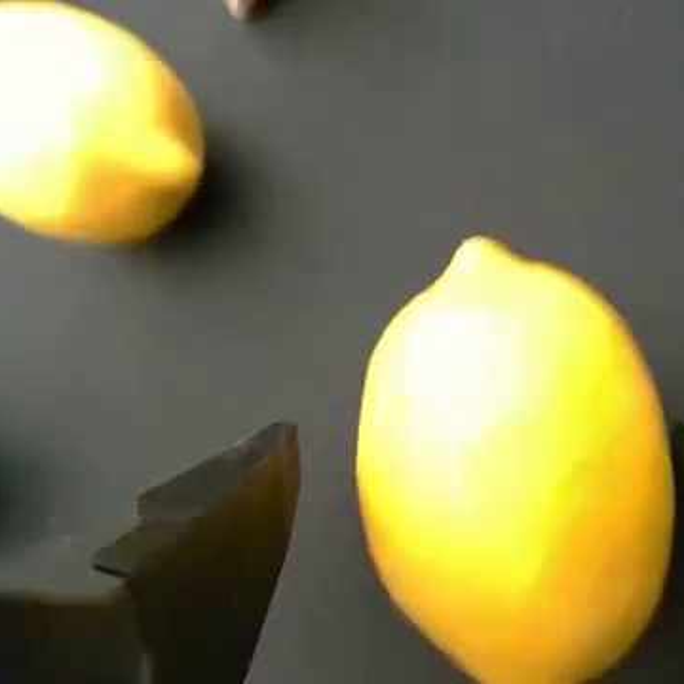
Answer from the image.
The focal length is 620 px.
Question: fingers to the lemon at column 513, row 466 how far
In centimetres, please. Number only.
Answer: 2.8

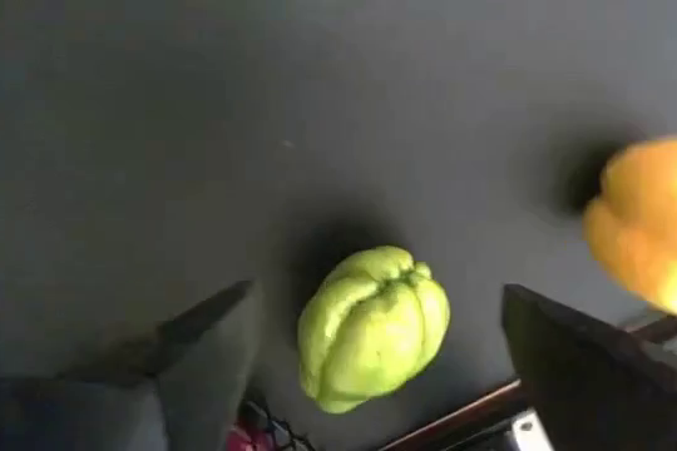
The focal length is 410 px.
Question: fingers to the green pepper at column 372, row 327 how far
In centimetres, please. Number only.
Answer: 3.8

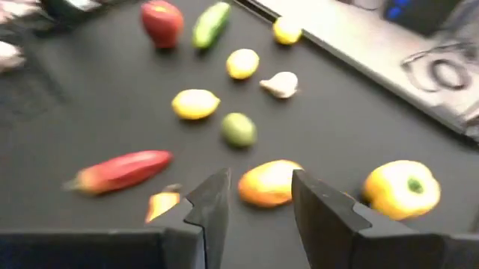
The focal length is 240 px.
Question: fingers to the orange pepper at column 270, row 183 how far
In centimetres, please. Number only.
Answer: 21.9

